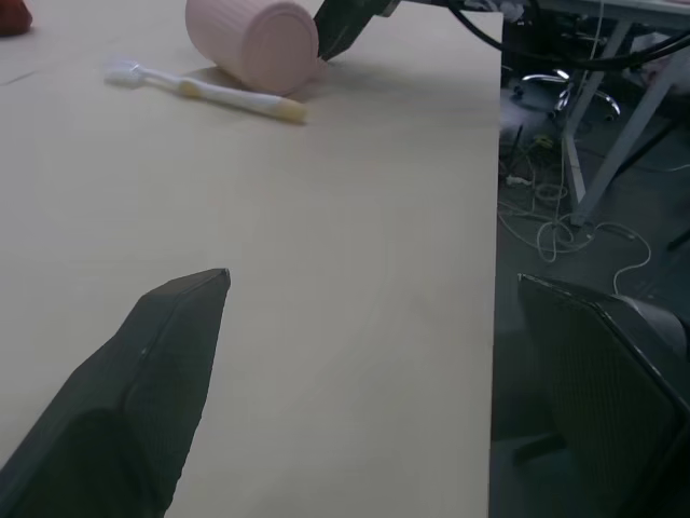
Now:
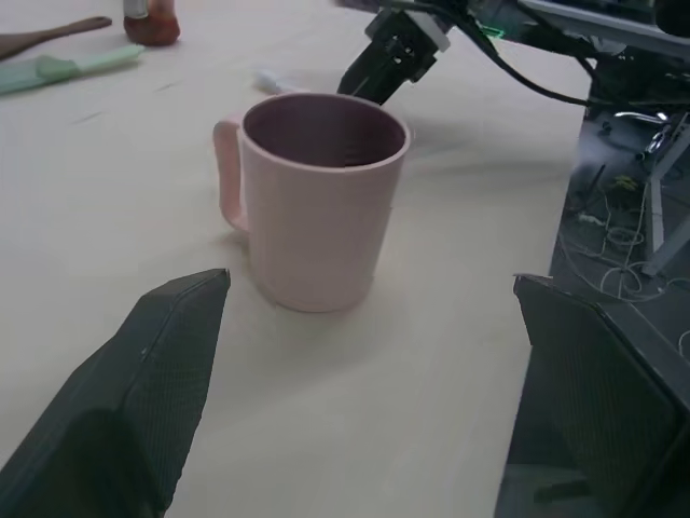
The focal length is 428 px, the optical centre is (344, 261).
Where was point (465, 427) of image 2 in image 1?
[407, 409]
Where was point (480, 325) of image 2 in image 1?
[410, 288]
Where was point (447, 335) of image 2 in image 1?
[374, 305]
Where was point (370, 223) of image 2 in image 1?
moved
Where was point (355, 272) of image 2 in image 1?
moved
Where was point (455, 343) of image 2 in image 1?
[384, 313]
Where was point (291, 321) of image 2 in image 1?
hidden
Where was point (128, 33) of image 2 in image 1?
out of view
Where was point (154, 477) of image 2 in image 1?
on the gripper
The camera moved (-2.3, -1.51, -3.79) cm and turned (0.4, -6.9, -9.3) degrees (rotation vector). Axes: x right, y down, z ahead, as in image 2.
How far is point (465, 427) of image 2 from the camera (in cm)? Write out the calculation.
Same point in image 1: (407, 409)
Lens distortion: small
Without the rotation = (407, 409) rotated by (-0.4, 6.9, 9.3) degrees = (435, 428)
Disparity in x = 435 - 465 = -30 px
Pixels from centre = 435 - 344 = 91 px
Depth = (focal length * move right - pixels from centre * move ahead) / disparity = (428 * (-2.3) - 91 * (-3.79)) / (-30) = (-984.4 - (-344.89)) / (-30) = -639.51 / (-30) = 21.3 cm
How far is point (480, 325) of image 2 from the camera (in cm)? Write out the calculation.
Same point in image 1: (410, 288)
Lens distortion: small
Without the rotation = (410, 288) rotated by (-0.4, 6.9, 9.3) degrees = (458, 307)
Disparity in x = 458 - 480 = -22 px
Pixels from centre = 458 - 344 = 114 px
Depth = (focal length * move right - pixels from centre * move ahead) / disparity = (428 * (-2.3) - 114 * (-3.79)) / (-22) = (-984.4 - (-432.06)) / (-22) = -552.34 / (-22) = 25.1 cm
